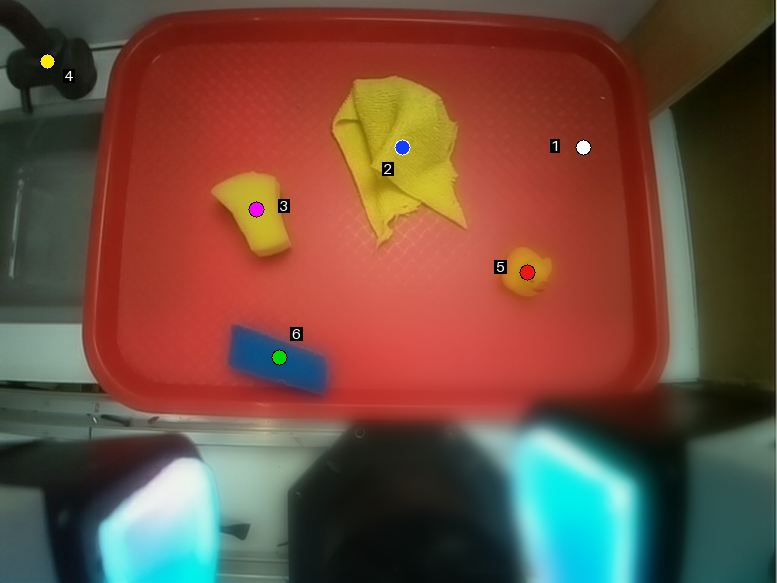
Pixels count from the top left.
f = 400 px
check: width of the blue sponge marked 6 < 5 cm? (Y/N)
Y.

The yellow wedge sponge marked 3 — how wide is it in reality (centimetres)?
Around 3.3 cm.

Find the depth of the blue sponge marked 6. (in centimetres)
Around 26.3 cm.

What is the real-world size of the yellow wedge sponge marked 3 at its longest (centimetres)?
Around 5.7 cm.

